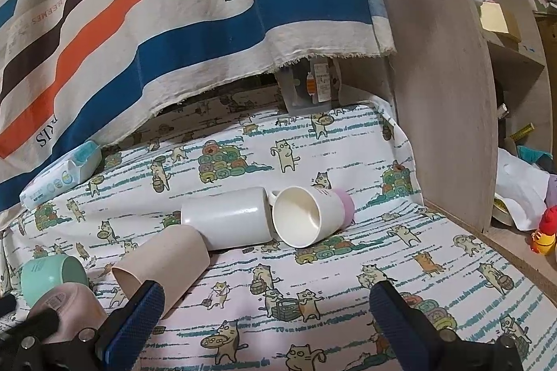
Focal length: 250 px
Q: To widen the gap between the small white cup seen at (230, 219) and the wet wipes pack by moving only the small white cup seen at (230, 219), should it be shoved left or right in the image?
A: right
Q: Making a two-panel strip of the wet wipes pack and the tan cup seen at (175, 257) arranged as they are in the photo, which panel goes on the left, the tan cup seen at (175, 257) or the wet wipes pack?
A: the wet wipes pack
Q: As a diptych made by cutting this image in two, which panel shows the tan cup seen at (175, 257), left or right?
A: left
